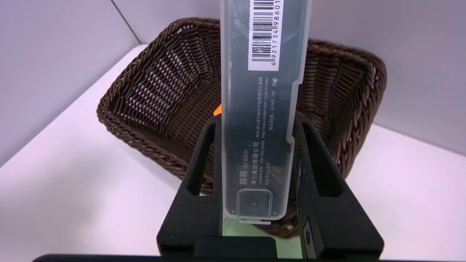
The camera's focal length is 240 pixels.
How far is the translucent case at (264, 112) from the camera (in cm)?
10.3
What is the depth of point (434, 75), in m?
0.221
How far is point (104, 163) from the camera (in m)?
0.381
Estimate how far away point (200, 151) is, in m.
0.093
